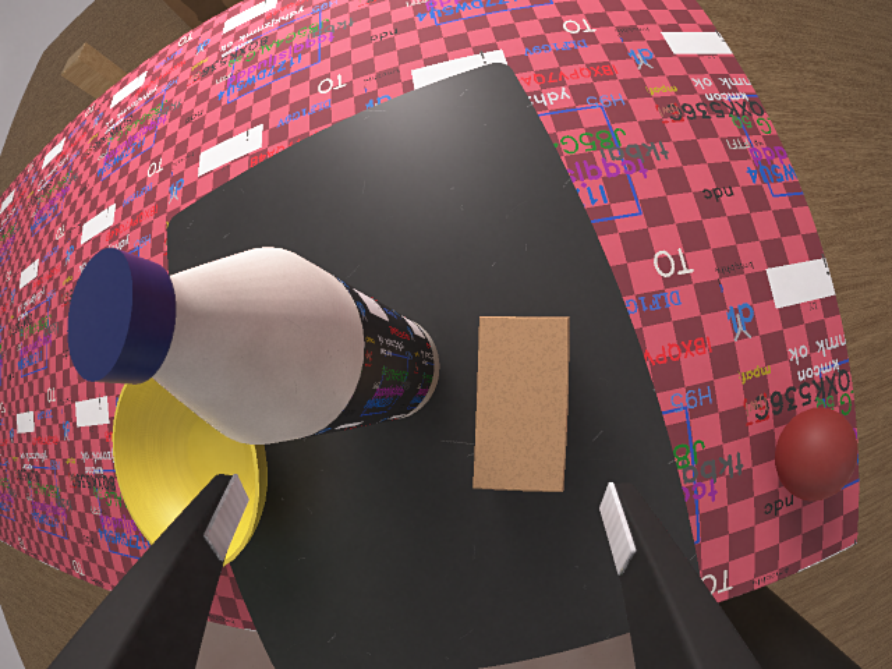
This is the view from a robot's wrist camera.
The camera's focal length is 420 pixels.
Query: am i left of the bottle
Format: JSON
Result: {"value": false}
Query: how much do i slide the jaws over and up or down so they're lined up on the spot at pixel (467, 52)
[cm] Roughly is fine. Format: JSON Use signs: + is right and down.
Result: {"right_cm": 2, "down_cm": -15}
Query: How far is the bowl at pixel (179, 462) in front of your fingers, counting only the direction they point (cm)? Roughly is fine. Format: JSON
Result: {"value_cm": 12}
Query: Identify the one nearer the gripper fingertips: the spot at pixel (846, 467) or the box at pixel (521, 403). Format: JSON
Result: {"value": "box"}
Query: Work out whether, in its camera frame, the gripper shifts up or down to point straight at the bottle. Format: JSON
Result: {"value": "up"}
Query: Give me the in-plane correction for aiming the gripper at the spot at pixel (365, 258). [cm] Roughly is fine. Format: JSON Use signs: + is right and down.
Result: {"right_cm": -5, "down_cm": 0}
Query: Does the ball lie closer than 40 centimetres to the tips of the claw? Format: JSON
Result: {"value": true}
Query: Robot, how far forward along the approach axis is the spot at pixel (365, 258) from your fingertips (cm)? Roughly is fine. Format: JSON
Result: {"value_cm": 19}
